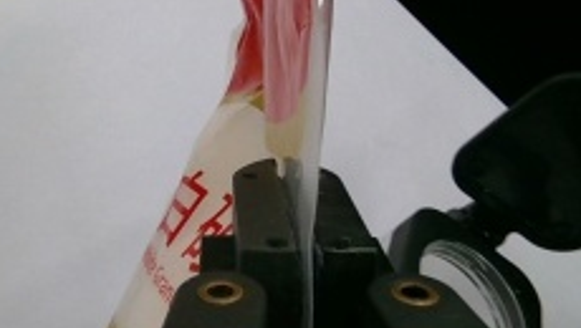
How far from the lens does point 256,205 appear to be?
9.7cm

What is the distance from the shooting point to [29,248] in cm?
22.8

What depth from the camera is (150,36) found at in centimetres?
35.0

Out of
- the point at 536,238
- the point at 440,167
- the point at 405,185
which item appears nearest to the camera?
the point at 536,238

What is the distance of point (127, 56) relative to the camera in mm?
329

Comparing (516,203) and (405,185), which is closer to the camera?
(516,203)

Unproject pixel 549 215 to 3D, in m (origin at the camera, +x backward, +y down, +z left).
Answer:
(-0.252, 0.023, -0.112)

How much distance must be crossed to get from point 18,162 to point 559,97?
0.234 metres

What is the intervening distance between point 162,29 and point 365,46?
0.618 ft

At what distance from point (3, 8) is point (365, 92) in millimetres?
262

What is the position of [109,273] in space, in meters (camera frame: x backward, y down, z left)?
(-0.241, 0.050, 0.083)

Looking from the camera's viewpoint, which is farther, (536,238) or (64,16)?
(64,16)

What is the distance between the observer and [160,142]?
303 millimetres

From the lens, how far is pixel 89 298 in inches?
9.03

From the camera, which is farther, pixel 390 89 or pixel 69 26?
pixel 390 89

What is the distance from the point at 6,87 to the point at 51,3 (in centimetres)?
7.7

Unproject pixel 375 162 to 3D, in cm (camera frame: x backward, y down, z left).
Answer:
(-39.5, 0.0, -5.8)

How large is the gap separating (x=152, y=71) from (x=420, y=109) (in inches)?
9.11

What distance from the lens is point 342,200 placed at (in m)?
0.100

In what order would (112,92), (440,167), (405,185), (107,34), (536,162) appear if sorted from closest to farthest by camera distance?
1. (536,162)
2. (112,92)
3. (107,34)
4. (405,185)
5. (440,167)

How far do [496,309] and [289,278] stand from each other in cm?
19.8

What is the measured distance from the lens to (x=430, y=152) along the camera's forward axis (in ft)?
1.435

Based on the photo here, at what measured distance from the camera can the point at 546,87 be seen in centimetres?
22.2
